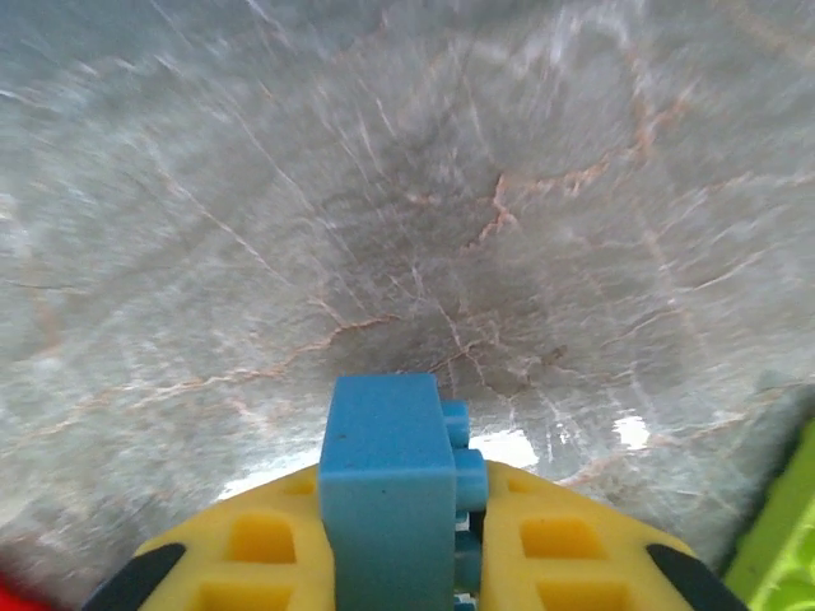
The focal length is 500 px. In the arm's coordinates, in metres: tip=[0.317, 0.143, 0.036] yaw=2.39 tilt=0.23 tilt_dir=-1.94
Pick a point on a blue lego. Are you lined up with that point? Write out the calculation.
Blue lego: at (397, 471)
Going straight down, the gripper lands at: (414, 488)
Gap right in the picture ≈ 0.000 m
Gap up in the picture ≈ 0.018 m
Picture right, in the arm's axes = (cos(yaw), sin(yaw)) = (cos(2.39), sin(2.39)) = (-0.731, 0.683)
Picture up, in the arm's axes = (-sin(yaw), cos(yaw)) = (-0.683, -0.731)
Move = gap right · picture right + gap up · picture up = 0.000 · (-0.731, 0.683) + 0.018 · (-0.683, -0.731) = (-0.012, -0.013) m
Goal = tip + move = (0.317, 0.143) + (-0.012, -0.013) = (0.305, 0.130) m
Length of the move = √((-0.012)² + (-0.013)²) = 0.018 m
Lined up (within 0.02 m)? 0.018 < 0.02, so yes
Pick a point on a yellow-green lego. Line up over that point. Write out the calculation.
Yellow-green lego: at (771, 573)
Going straight down, the gripper lands at: (414, 488)
Gap right in the picture ≈ 0.077 m
Gap up in the picture ≈ -0.027 m
Picture right, in the arm's axes = (cos(yaw), sin(yaw)) = (cos(2.39), sin(2.39)) = (-0.731, 0.683)
Picture up, in the arm's axes = (-sin(yaw), cos(yaw)) = (-0.683, -0.731)
Move = gap right · picture right + gap up · picture up = 0.077 · (-0.731, 0.683) + (-0.027) · (-0.683, -0.731) = (-0.038, 0.072) m
Goal = tip + move = (0.317, 0.143) + (-0.038, 0.072) = (0.279, 0.215) m
Length of the move = √((-0.038)² + 0.072²) = 0.081 m
Lined up already (within 0.02 m)? 0.081 ≥ 0.02, so no
